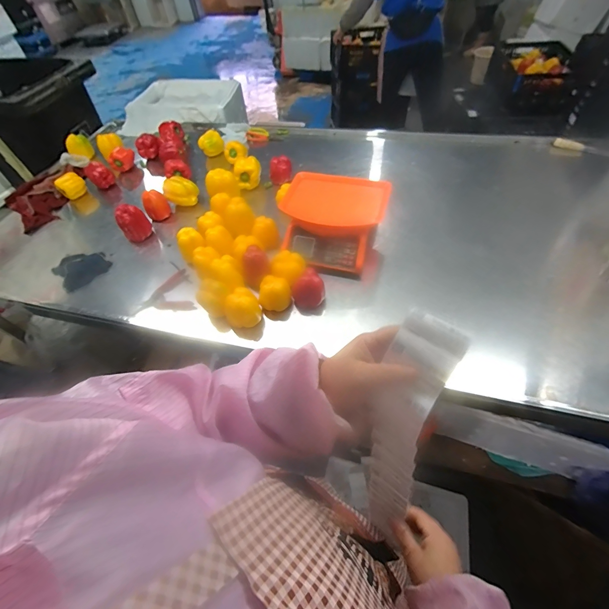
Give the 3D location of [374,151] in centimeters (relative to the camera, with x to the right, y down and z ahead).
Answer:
(26.4, -58.0, 118.4)

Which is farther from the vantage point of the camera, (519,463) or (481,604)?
(519,463)

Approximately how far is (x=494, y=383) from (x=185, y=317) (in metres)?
1.53

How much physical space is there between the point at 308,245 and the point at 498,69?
172.4 cm

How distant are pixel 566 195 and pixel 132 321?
5.904ft

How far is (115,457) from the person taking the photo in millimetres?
191

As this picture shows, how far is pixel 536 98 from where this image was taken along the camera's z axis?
1572 millimetres

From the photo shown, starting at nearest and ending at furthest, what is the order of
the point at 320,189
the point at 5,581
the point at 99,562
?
the point at 5,581 < the point at 99,562 < the point at 320,189

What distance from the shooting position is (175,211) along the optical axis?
3.462 ft

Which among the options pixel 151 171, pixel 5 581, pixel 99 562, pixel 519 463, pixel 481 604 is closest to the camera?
pixel 5 581

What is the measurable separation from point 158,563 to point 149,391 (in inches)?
6.78

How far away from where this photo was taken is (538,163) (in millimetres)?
1376

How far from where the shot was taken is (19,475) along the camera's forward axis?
154mm

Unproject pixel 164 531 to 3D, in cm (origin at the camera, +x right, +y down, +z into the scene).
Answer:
(-8.3, 13.5, 18.5)

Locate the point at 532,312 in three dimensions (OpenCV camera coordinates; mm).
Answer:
(1103, 38, 1507)

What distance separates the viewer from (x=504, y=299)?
5.281 feet

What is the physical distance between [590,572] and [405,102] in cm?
254.2

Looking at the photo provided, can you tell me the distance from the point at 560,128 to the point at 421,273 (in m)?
1.28

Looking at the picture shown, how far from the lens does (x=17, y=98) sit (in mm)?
1297

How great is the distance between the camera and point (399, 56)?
1.92 meters

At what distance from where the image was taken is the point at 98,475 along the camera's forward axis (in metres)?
0.18

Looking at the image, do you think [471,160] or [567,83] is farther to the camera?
[567,83]

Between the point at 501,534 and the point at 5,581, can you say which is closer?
the point at 5,581
